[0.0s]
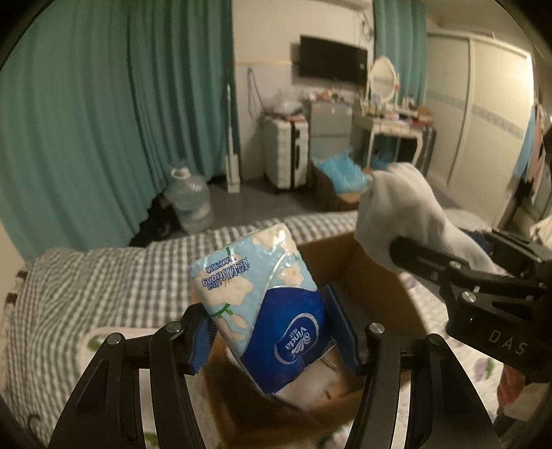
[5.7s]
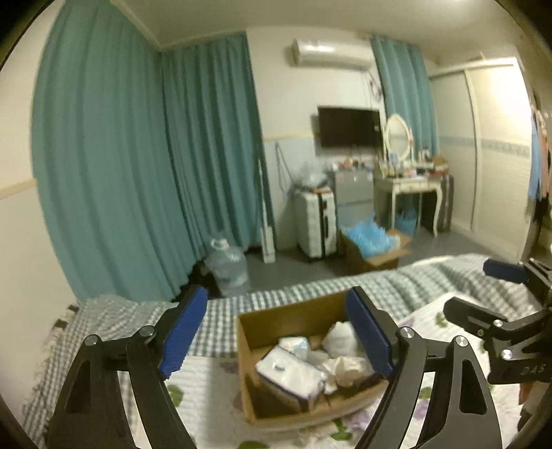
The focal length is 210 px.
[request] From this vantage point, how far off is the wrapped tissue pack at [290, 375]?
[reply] 8.1 in
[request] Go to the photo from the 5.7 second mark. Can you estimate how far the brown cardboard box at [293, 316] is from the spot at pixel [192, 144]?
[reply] 75.6 in
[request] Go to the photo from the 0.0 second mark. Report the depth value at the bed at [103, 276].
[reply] 12.1 in
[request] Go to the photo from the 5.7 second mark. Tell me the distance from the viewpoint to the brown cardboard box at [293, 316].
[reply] 12.5 in
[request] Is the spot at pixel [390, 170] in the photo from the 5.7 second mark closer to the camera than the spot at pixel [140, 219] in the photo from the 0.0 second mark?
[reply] No
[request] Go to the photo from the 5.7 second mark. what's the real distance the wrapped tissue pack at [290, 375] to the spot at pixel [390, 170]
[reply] 84.5 in
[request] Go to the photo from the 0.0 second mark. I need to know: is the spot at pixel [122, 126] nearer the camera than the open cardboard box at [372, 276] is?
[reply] No
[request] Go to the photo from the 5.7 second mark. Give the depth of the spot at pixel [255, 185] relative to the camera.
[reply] 80.7 in
